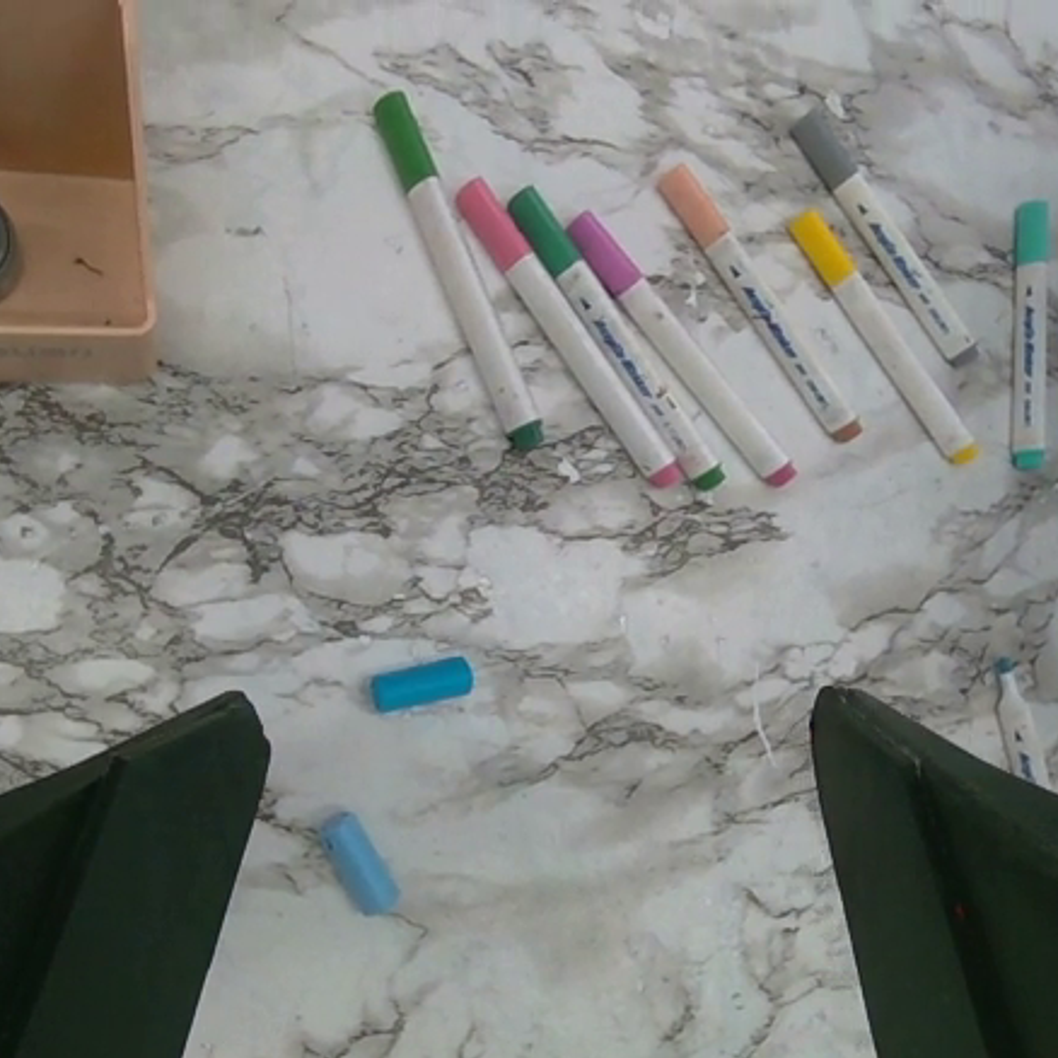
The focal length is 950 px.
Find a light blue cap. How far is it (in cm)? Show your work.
Position in the image: (1032, 223)
Edge pixels: (1032, 201), (1032, 262)
Size in pixels = 262 - 201 = 61 px
Physical size: about 2.8 cm
Depth = focal length * physical size / size in pixels = 950 * 2.8 / 61 = 43.6 cm
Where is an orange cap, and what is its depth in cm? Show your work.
Position in the image: (682, 187)
Edge pixels: (670, 173), (716, 238)
Size in pixels = sqrt((716 - 670)^2 + (238 - 173)^2) = 80 px
Physical size: about 2.9 cm
Depth = focal length * physical size / size in pixels = 950 * 2.9 / 80 = 34.4 cm
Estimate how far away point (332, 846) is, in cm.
28.2
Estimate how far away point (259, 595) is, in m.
0.287
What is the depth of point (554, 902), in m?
0.315
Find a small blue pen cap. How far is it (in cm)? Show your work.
Position in the image: (436, 682)
Edge pixels: (374, 696), (473, 673)
Size in pixels = sqrt((473 - 374)^2 + (696 - 673)^2) = 102 px
Physical size: about 3.1 cm
Depth = focal length * physical size / size in pixels = 950 * 3.1 / 102 = 28.9 cm
